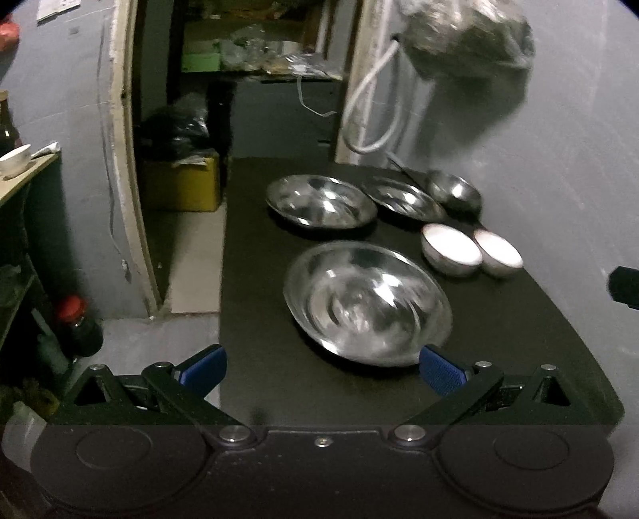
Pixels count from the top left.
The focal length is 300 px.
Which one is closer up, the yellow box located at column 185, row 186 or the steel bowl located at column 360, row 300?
The steel bowl is in front.

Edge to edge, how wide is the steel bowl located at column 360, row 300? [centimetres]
16.5 centimetres

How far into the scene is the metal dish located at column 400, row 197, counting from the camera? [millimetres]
Roughly 535 millimetres from the viewpoint.

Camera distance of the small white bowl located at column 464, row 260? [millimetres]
Looks like 378 millimetres.

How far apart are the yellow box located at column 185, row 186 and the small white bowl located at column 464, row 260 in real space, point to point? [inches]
I'd say 66.1 inches.

